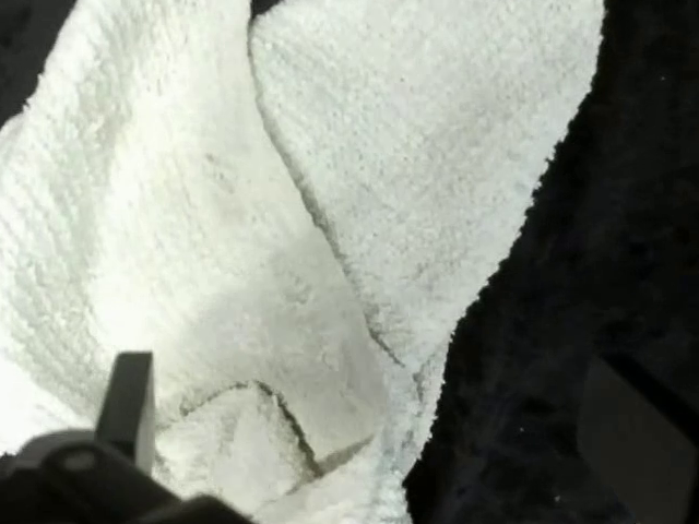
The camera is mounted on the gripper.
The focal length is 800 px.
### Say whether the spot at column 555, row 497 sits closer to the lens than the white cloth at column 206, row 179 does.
No.

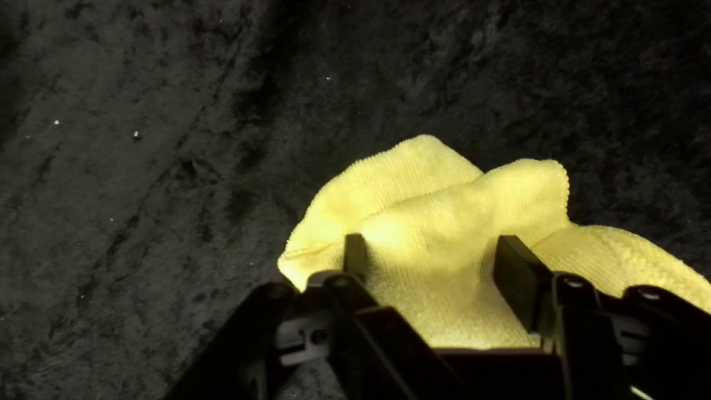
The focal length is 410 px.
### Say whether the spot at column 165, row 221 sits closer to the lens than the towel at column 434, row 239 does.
No.

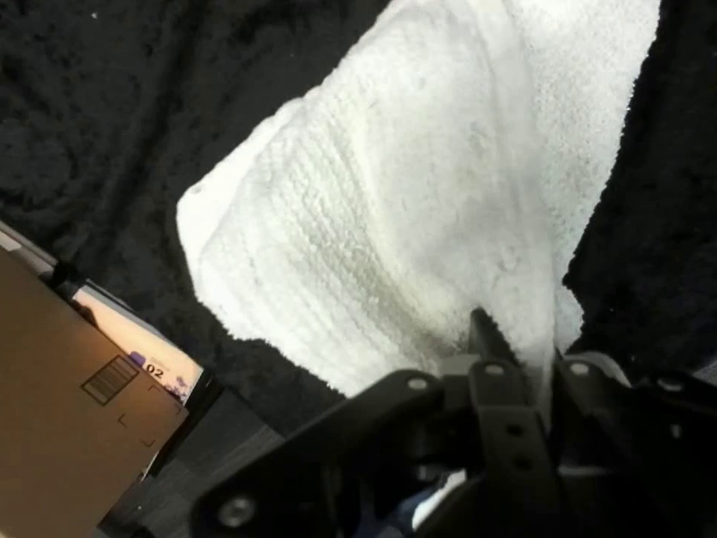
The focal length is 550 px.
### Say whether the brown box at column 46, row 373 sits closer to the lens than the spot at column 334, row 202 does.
No.

